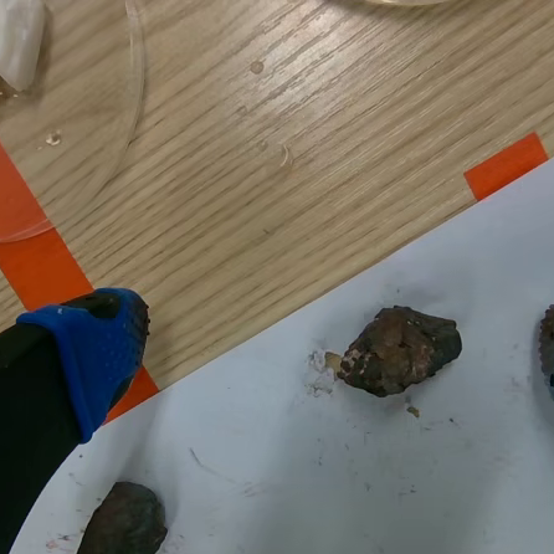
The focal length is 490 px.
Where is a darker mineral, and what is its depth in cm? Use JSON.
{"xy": [119, 535], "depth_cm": 12.2}
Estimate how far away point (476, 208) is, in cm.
12.0
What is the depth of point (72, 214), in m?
0.129
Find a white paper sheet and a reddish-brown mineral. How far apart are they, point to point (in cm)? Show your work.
White paper sheet: at (483, 498), depth ≈ 12.8 cm
Reddish-brown mineral: at (399, 352), depth ≈ 10.8 cm
Difference across the image ≈ 4.9 cm
Depth difference = 12.8 − 10.8 = 2.0 cm
Straight-line distance = √(difference across the image² + depth difference²) = √(4.9² + 2.0²) = 5.3 cm
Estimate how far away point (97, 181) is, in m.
0.127
